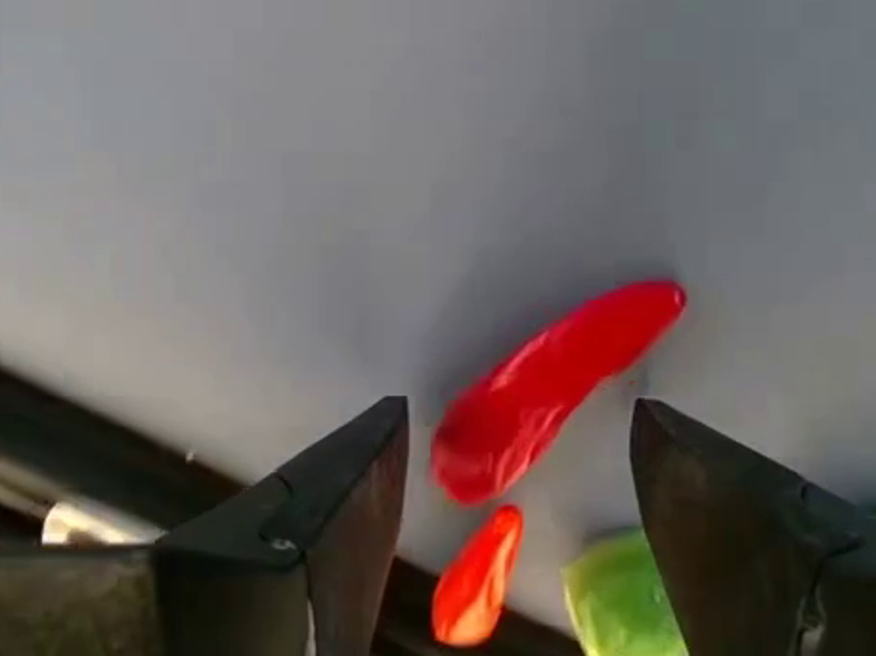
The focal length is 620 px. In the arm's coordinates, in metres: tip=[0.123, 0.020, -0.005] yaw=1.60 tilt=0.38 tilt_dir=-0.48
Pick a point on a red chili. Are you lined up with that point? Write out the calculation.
Red chili: pixel (547, 387)
Spot straight below the gripper: (524, 425)
Error right in the picture ≈ 0.003 m
Error up in the picture ≈ 0.008 m
Picture right, in the arm's axes = (cos(yaw), sin(yaw)) = (cos(1.60), sin(1.60)) = (-0.029, 1.000)
Picture up, in the arm's axes = (-sin(yaw), cos(yaw)) = (-1.000, -0.029)
Move = error right × picture right + error up × picture up = 0.003 × (-0.029, 1.000) + 0.008 × (-1.000, -0.029) = (-0.008, 0.003) m
Goal = tip + move = (0.123, 0.020) + (-0.008, 0.003) = (0.115, 0.023) m
Distance to move = √((-0.008)² + 0.003²) = 0.009 m
Lined up (within 0.02 m)? 0.009 < 0.02, so yes
